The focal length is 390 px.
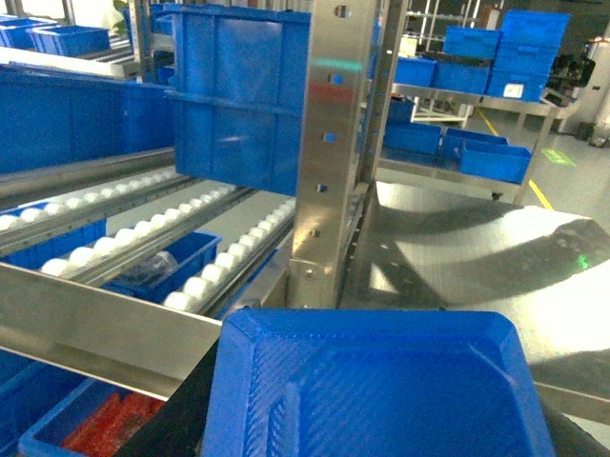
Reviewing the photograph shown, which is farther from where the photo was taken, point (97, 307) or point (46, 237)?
point (46, 237)

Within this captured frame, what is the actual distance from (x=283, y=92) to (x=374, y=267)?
36.6 cm

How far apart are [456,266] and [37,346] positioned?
23.81 inches

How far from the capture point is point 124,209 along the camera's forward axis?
2.286 ft

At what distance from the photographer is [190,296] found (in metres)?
0.397

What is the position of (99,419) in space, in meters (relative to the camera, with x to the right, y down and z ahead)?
(-0.405, 0.345, 0.727)

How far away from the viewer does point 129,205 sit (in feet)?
2.324

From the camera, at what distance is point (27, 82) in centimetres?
61.8

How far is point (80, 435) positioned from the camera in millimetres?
688

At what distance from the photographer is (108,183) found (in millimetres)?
772

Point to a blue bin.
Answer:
(157, 269)

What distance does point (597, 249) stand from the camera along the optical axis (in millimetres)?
792

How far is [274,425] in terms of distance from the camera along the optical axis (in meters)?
0.063

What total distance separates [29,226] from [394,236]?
23.23 inches

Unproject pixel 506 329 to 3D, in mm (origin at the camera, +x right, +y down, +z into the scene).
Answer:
(34, 16, 68)

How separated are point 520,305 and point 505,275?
0.084m

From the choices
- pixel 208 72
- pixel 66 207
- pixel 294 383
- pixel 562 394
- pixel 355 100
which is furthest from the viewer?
pixel 208 72

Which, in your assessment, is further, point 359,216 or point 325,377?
point 359,216

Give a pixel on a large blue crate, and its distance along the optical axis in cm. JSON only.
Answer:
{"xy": [238, 95], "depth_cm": 75.0}
